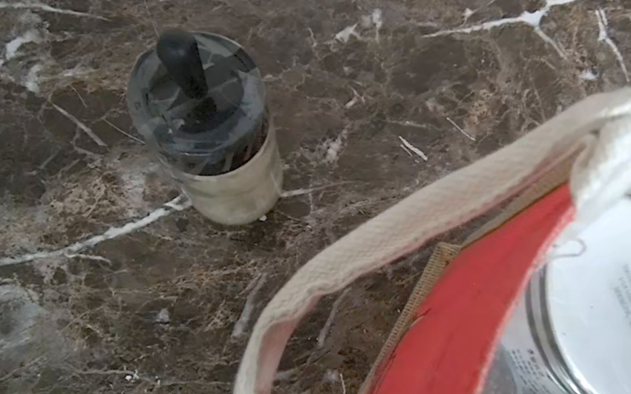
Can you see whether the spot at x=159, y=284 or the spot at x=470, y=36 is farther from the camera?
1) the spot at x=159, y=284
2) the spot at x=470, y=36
2) the spot at x=470, y=36
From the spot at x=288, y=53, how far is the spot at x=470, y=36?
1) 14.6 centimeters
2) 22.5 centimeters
1) 14.6 centimeters
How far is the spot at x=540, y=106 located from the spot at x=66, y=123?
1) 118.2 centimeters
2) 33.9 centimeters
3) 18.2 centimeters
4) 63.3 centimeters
2) 33.9 centimeters
